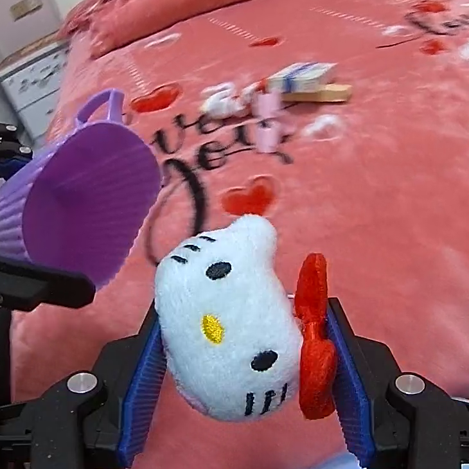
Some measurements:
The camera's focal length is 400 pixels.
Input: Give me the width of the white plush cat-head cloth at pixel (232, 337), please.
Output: 4 centimeters
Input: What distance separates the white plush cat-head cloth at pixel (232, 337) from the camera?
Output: 10 centimeters
